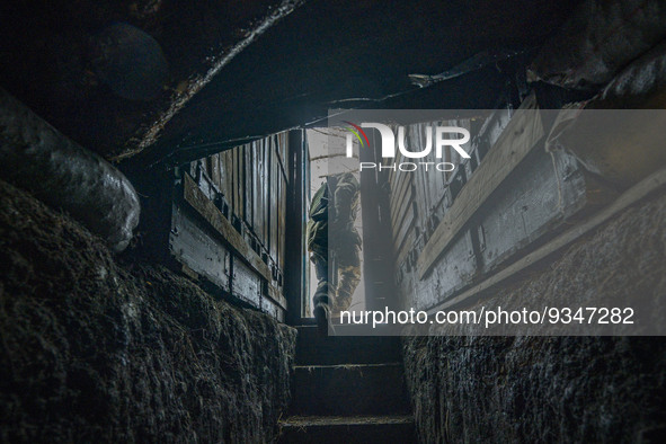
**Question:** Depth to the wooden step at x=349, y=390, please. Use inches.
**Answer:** Close to 112.9in.

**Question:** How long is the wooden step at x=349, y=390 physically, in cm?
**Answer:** close to 71.4cm

